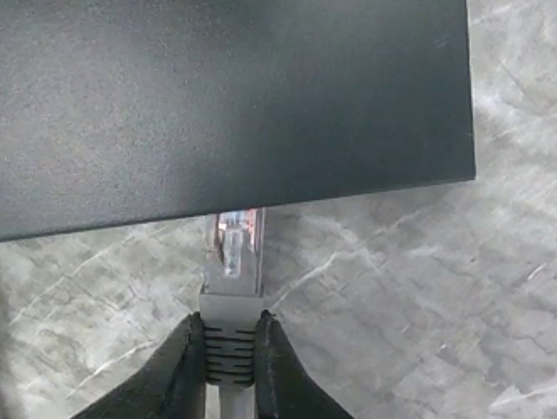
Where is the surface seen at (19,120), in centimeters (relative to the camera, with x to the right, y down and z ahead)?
(-4.7, -1.6, 11.9)

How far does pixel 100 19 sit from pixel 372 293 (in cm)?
8.3

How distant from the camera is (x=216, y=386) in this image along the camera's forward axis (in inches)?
5.64

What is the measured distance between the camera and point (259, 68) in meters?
0.117

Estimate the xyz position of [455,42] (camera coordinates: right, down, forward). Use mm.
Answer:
(30, -29, 117)

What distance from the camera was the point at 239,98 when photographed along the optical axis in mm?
118

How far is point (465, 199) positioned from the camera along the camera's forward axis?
147 millimetres

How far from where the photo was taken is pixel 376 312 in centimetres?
15.4

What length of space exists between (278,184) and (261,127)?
0.011 m

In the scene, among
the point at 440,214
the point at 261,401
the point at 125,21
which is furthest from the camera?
the point at 440,214

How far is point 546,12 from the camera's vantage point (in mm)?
137

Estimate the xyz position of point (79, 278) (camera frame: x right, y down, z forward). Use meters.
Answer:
(-0.047, 0.016, 0.154)

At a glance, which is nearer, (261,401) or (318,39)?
(261,401)

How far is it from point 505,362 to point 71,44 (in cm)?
11.8

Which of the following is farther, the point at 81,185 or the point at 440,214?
the point at 440,214

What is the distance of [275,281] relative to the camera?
0.153 metres

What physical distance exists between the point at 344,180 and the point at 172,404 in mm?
52

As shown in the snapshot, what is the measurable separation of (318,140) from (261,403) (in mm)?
49

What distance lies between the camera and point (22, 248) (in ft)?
0.500

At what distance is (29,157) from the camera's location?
0.120m

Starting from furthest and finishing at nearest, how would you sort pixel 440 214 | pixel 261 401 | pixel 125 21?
pixel 440 214 > pixel 125 21 > pixel 261 401

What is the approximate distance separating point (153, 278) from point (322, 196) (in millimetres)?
51
